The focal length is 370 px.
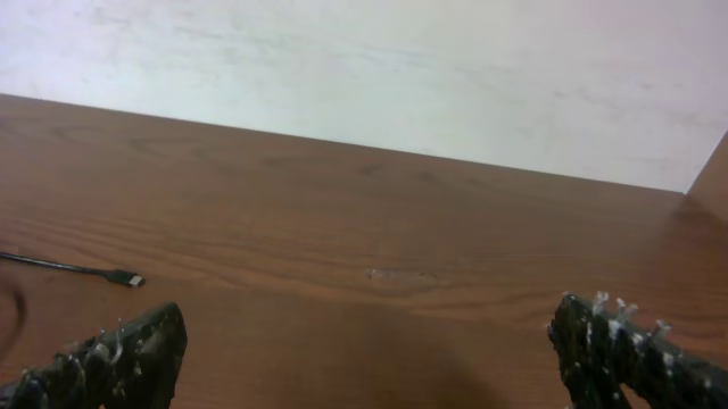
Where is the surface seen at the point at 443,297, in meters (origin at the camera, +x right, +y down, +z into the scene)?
(0.076, 0.087, 0.342)

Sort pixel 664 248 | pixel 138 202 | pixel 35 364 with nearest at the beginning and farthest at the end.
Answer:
pixel 35 364
pixel 138 202
pixel 664 248

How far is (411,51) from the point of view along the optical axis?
0.524 m

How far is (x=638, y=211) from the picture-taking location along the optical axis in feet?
1.788

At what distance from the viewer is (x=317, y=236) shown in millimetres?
393

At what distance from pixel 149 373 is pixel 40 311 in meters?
0.276

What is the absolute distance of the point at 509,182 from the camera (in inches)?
22.38

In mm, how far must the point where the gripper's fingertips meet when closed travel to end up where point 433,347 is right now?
222

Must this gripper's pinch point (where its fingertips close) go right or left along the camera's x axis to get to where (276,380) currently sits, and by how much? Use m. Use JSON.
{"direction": "left", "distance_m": 0.057}

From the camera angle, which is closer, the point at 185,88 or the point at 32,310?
the point at 32,310

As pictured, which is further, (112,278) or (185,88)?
(185,88)

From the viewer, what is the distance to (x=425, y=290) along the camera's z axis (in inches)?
13.62

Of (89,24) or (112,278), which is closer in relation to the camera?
(112,278)

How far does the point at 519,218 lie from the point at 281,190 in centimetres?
30.9

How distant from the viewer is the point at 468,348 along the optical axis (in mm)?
297

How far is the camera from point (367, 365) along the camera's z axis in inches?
10.70

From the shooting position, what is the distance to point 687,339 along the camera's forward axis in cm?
33.6

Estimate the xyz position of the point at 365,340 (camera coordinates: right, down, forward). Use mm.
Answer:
(4, 108, 290)

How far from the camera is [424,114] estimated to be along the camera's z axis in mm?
573

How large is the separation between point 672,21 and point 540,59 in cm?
17.3

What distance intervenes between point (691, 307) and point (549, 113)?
0.315 metres

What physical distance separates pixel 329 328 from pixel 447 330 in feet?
0.326

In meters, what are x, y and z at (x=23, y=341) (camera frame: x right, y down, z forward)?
(-0.232, 0.095, 0.252)

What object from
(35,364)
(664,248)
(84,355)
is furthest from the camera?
(664,248)

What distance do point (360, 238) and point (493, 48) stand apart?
343 millimetres

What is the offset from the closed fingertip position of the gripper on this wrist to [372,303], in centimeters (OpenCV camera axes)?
(1.1, 5.4, 22.9)

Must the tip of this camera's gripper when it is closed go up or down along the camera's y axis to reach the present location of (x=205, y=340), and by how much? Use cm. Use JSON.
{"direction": "down", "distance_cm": 6.7}
